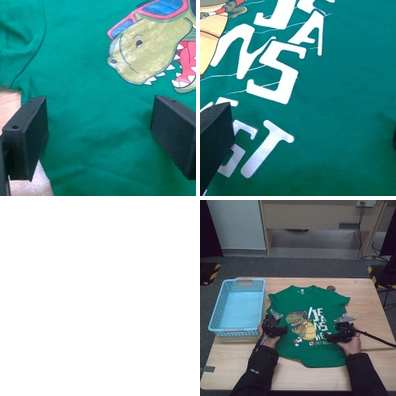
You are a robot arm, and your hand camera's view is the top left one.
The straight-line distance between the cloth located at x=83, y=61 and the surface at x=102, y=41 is 2cm.
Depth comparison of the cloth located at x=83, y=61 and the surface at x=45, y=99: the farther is the cloth located at x=83, y=61.
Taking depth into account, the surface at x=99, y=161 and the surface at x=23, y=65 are 9cm apart.
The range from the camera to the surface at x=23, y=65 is 13cm.
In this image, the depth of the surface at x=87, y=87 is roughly 12cm.
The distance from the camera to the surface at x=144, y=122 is 10cm.
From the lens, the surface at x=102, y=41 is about 14cm away.
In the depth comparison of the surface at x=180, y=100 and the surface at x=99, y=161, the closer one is the surface at x=99, y=161.
